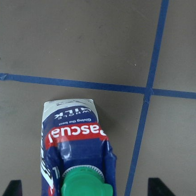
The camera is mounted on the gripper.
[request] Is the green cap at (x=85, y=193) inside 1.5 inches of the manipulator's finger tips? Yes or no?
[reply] yes
